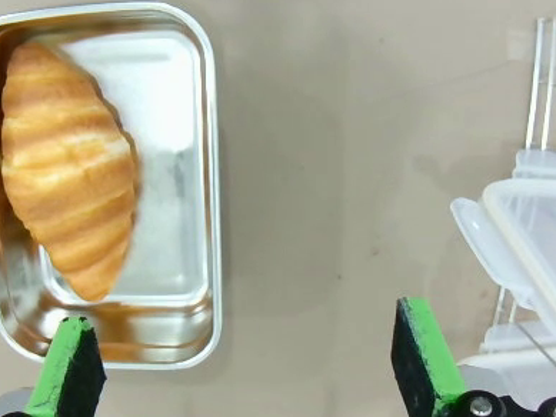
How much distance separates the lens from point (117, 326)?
0.312 m

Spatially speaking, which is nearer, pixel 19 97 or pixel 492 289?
pixel 19 97

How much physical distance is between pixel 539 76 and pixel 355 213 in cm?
14.1

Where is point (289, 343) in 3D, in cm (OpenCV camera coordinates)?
(0.7, 8.4, 31.7)

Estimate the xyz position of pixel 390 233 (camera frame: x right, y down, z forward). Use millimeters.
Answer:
(66, 15, 300)

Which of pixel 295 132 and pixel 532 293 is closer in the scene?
pixel 532 293

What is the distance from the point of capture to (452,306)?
1.025 ft

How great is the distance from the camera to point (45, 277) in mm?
305

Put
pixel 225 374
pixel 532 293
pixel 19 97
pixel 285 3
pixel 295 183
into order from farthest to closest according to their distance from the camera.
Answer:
pixel 225 374 > pixel 295 183 > pixel 285 3 > pixel 19 97 > pixel 532 293

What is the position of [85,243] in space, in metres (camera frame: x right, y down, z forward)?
(-0.103, 0.019, 0.264)

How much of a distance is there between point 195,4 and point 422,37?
0.127 m

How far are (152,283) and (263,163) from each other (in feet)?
0.329

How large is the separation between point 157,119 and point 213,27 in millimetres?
60

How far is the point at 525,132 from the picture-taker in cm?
28.7

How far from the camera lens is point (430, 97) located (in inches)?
11.08

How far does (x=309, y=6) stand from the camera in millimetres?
269

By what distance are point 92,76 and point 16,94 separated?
0.048 meters

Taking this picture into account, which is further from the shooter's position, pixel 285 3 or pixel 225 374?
pixel 225 374

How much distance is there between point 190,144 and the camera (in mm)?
288

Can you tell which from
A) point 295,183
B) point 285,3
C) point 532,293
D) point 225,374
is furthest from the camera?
point 225,374

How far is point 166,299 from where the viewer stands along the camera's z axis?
0.312 m

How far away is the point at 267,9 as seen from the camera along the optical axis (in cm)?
26.9

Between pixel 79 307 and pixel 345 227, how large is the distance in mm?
174
